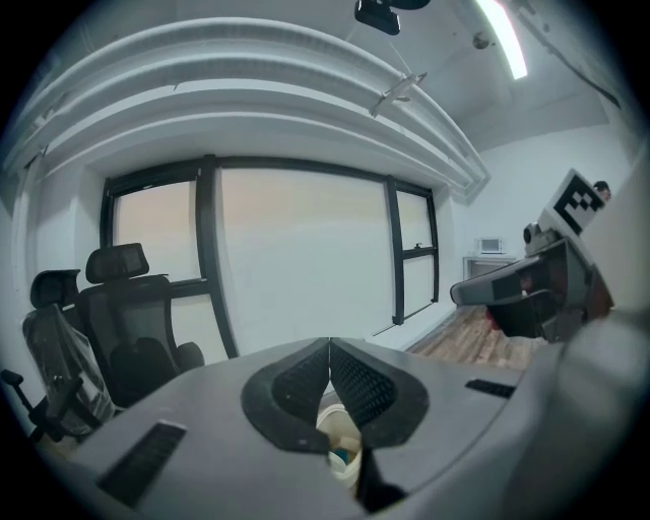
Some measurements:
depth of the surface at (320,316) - 4.1 feet.
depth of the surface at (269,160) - 3.4 feet.
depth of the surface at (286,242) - 3.7 feet.
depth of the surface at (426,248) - 6.0 feet.
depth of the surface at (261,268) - 3.5 feet.
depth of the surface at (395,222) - 5.1 feet.
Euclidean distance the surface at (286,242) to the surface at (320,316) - 2.2 feet.
